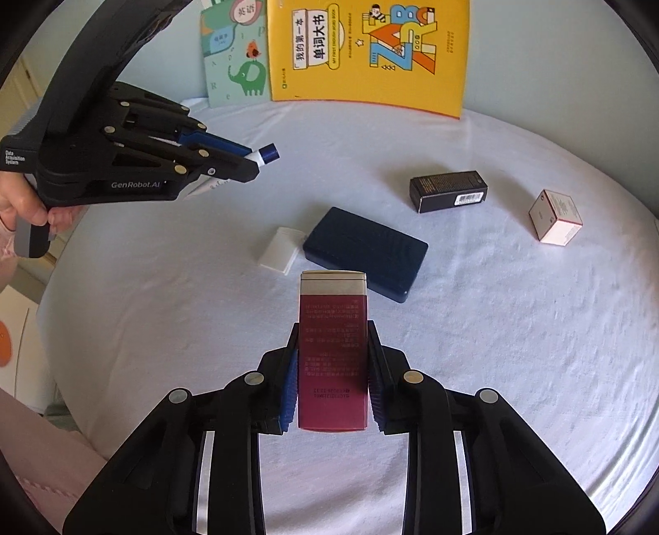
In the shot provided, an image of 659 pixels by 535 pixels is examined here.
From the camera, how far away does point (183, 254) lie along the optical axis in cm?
23.8

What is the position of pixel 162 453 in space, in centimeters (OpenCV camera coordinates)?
(-4.2, 4.6, 4.0)

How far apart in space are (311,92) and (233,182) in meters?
0.209

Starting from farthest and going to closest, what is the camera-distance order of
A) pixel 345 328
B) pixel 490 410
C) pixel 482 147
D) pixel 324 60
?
1. pixel 324 60
2. pixel 482 147
3. pixel 345 328
4. pixel 490 410

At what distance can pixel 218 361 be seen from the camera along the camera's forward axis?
0.594 ft

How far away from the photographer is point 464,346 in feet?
0.525

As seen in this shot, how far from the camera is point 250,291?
0.206 metres

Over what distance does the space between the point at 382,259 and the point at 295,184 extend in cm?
13.4

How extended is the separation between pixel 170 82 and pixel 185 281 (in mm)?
589

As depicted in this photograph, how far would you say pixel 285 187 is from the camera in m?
0.258

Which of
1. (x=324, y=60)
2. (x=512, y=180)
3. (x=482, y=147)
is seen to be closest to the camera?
(x=512, y=180)

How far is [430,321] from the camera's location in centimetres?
17.3

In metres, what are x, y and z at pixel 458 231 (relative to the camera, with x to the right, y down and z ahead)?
(0.115, -0.033, 0.205)

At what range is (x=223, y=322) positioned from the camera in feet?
0.644

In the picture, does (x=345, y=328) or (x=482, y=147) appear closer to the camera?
(x=345, y=328)

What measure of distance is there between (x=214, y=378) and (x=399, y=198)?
0.228 m

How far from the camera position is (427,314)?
0.579 feet

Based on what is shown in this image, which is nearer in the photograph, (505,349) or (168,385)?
(505,349)

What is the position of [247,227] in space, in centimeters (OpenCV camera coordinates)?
(-8.0, -3.9, 23.9)

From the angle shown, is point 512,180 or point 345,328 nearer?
point 345,328

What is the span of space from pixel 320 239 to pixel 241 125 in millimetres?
288

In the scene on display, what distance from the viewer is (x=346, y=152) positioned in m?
0.272

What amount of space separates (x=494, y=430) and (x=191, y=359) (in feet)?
0.706
